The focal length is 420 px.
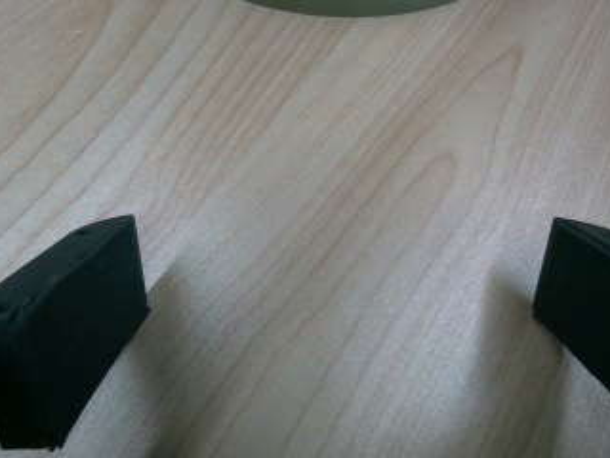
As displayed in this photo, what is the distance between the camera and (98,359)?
7.2cm

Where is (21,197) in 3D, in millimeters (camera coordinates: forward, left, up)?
(109, 75, 8)

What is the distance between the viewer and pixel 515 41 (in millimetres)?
132

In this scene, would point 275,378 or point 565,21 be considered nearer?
point 275,378

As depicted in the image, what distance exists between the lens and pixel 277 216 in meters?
0.106

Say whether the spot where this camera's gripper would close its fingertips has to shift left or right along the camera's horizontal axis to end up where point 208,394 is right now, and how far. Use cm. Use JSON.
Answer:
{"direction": "left", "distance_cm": 3.0}

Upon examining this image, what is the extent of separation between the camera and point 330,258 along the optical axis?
0.333ft

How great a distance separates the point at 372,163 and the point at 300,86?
3.4cm

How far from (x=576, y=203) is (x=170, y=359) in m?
0.108

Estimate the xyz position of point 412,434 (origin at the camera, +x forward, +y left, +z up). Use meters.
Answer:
(0.085, -0.022, -0.042)

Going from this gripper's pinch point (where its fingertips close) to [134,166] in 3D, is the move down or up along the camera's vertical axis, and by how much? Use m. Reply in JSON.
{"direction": "up", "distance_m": 0.024}

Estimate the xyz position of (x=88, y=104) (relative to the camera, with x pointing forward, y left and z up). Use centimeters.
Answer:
(12.1, 6.4, 3.7)

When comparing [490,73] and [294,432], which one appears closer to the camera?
[294,432]

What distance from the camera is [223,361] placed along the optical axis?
92mm

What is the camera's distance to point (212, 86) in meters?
0.124

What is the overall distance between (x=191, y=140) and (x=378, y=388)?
0.081 m

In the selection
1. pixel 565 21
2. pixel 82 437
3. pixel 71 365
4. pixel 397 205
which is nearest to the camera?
pixel 71 365

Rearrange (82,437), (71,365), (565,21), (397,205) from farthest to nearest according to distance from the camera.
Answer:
(565,21)
(397,205)
(82,437)
(71,365)

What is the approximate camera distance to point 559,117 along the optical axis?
0.119m

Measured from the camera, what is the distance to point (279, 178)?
111 millimetres

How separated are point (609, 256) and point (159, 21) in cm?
13.9

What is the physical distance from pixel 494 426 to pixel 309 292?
0.048 metres

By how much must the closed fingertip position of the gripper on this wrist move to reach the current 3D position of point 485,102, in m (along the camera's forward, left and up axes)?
(0.008, -0.043, 0.045)

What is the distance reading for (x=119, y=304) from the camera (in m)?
0.078

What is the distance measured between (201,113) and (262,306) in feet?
0.196

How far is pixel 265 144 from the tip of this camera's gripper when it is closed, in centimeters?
3.7

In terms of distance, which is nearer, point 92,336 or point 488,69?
point 92,336
